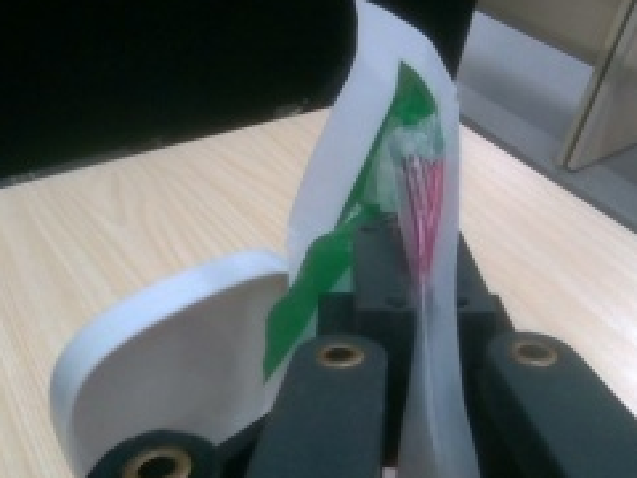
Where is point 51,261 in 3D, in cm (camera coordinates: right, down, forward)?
(-17.8, 1.5, 39.5)

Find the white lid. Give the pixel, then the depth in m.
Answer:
(171, 351), 0.145 m

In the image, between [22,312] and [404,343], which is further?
[22,312]

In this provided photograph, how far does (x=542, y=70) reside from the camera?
2.091m

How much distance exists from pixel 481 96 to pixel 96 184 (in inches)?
76.79

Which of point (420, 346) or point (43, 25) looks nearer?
point (420, 346)

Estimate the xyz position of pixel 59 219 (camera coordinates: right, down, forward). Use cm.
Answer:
(-18.7, -1.5, 42.7)

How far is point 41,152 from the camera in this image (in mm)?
652

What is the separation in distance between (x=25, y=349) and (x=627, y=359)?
0.375 m

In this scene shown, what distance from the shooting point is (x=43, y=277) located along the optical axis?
38.3 cm

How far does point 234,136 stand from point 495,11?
1.546m

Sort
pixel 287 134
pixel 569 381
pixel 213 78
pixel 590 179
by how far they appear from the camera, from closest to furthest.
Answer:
pixel 569 381 → pixel 287 134 → pixel 213 78 → pixel 590 179

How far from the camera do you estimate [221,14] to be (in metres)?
0.688

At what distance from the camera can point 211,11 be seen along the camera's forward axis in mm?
676

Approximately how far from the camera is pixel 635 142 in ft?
6.216

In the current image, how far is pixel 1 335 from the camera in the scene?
1.136 feet

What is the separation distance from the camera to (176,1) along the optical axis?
645 mm

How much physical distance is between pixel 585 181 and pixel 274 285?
179.6cm
